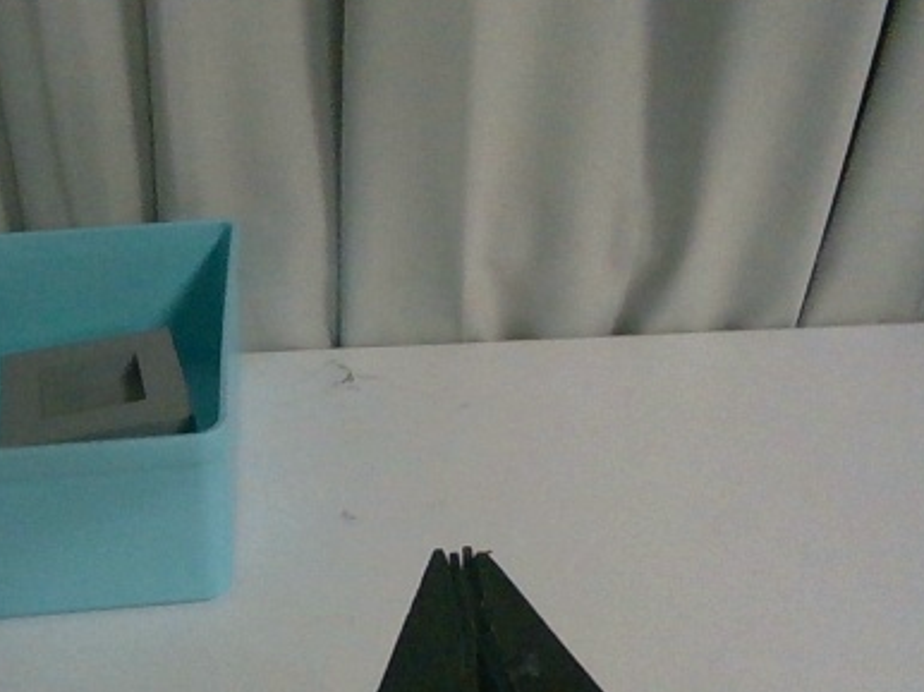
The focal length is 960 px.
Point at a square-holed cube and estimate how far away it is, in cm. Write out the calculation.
Position in the image: (96, 389)
Endpoints: (2, 394), (183, 380)
Span in the image = √((183 - 2)² + (394 - 380)²) = 182 px
Real span ≈ 8.9 cm
Depth = focal length · real span / span in the image = 960 · 8.9 / 182 = 46.9 cm
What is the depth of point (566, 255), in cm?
63.2
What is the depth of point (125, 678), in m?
0.42
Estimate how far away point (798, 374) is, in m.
0.62
